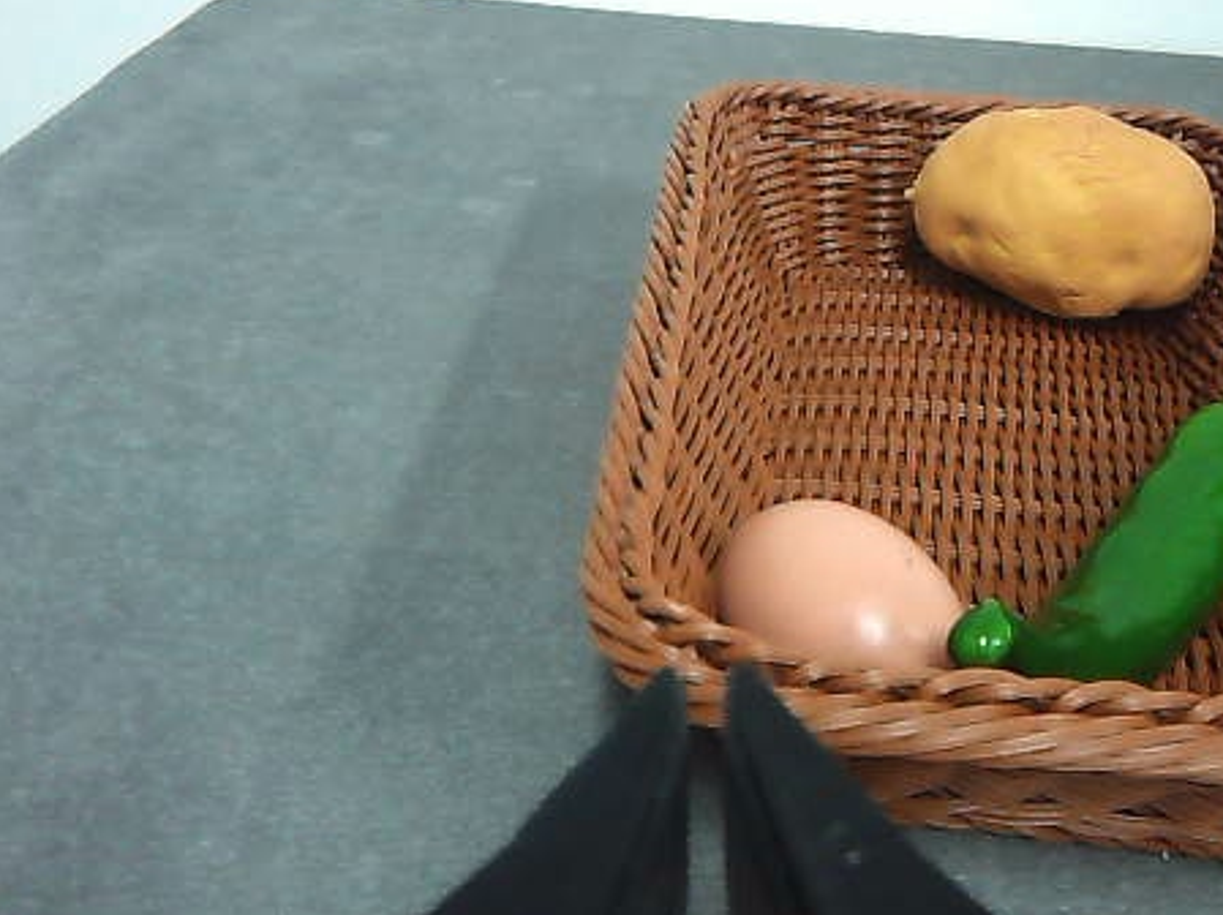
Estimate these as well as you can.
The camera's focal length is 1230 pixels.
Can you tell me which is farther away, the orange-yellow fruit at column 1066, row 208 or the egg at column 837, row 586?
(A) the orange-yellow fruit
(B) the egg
A
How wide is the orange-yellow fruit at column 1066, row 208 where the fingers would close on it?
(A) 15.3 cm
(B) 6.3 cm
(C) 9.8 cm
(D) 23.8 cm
B
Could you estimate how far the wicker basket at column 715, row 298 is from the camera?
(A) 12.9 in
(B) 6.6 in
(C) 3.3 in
A
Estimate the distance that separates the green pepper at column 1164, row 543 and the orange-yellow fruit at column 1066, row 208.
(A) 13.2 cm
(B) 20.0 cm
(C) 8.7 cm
A
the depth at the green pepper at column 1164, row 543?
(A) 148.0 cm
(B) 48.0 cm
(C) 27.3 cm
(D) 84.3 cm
C
